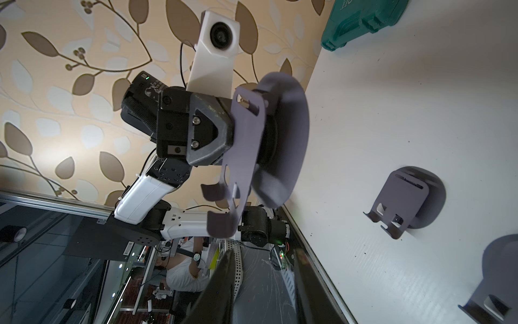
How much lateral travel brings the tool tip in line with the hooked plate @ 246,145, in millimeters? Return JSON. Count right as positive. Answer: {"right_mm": -11}
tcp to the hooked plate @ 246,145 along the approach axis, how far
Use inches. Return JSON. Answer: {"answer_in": 1.4}
